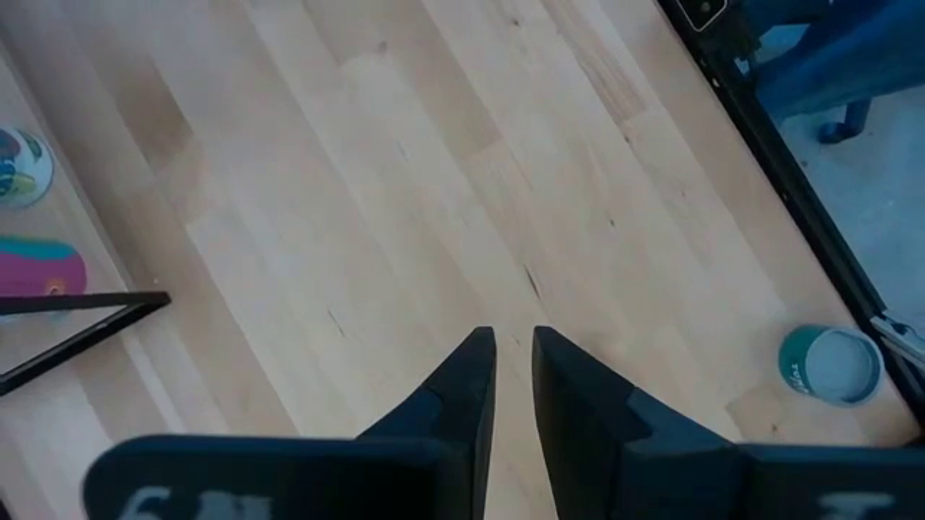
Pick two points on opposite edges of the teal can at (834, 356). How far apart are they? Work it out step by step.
Actual size ≈ 6.1 cm
Opposite edges: (819, 398), (844, 329)
Size in the image = sqrt((844 - 819)^2 + (398 - 329)^2) = 73 px
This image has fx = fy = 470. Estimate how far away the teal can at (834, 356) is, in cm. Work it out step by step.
Distance = focal length * actual size / size in the image = 470 * 6.1 / 73 = 39.3 cm
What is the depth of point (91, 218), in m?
0.364
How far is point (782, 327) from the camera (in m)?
0.413
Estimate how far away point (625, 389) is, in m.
0.073
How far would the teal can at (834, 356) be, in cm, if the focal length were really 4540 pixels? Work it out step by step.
Distance = focal length * actual size / size in the image = 4540 * 6.1 / 73 = 379.4 cm
